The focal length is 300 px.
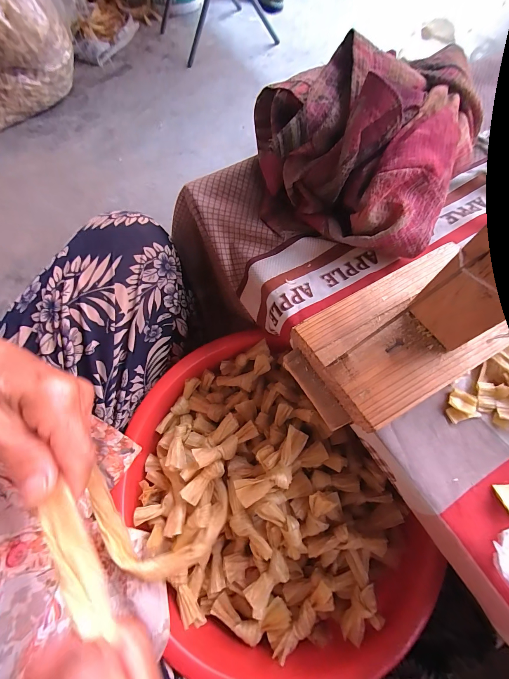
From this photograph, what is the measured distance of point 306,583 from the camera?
28.2cm

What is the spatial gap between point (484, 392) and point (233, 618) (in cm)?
30.1

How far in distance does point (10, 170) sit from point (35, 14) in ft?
1.496

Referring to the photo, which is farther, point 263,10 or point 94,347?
point 263,10

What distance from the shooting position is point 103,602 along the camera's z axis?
137 millimetres

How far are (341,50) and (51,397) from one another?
33.1cm

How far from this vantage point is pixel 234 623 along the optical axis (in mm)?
277

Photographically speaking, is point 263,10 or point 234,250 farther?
point 263,10

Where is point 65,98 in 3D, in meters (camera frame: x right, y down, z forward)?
(-0.653, -0.832, 1.019)

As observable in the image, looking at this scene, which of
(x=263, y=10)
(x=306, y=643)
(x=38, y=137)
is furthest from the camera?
(x=263, y=10)

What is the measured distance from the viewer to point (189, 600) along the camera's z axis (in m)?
0.275

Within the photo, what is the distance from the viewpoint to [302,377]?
217mm

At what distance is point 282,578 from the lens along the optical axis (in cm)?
27.1

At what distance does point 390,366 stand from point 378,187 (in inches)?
5.66

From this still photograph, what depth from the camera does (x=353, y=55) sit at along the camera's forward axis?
230 mm

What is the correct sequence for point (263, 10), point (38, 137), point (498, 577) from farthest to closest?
point (263, 10) > point (38, 137) > point (498, 577)

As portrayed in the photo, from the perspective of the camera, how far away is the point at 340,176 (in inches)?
9.47

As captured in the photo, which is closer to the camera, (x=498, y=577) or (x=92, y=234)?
(x=498, y=577)

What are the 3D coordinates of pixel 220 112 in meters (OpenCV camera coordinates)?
(-0.120, -0.810, 1.053)

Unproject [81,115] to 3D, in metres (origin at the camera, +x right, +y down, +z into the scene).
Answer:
(-0.581, -0.751, 0.989)

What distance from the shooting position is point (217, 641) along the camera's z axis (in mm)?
268

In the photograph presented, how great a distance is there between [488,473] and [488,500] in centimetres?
1.8

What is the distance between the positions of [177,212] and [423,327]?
10.70 inches
